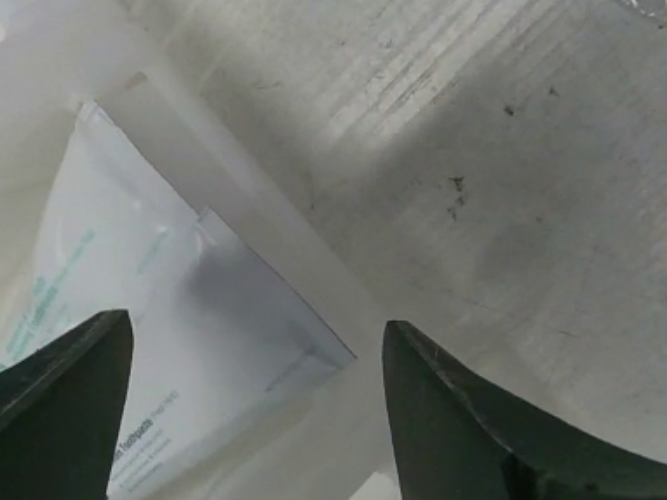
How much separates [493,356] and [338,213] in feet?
0.202

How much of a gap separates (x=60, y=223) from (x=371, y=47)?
0.099 metres

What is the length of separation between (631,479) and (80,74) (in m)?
0.159

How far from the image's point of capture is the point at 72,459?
0.352 ft

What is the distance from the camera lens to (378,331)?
0.189m

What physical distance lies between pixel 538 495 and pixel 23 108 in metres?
0.159

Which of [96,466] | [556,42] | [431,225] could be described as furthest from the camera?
[431,225]

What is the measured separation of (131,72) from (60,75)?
0.019m

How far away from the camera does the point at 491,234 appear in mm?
192

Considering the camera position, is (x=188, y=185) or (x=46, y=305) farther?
(x=46, y=305)

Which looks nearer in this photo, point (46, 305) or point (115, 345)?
point (115, 345)

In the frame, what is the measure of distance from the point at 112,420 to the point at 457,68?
12.1 centimetres

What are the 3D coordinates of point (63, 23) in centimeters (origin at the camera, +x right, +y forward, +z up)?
(-7.3, 17.9, 6.1)

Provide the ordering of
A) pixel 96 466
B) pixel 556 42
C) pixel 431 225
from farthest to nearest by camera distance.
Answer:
pixel 431 225
pixel 556 42
pixel 96 466

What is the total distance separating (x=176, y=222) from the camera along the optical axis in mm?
174

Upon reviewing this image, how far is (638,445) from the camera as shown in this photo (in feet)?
0.645

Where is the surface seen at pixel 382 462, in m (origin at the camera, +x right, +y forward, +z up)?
(0.013, 0.183, -0.056)

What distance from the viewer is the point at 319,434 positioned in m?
0.172

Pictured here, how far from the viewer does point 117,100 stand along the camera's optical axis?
0.580 feet

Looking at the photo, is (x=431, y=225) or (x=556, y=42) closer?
(x=556, y=42)

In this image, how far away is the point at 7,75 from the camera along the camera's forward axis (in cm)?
17.1

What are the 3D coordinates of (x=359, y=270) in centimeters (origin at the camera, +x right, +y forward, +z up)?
(0.8, 21.0, -0.6)

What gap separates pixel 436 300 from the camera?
0.204 m
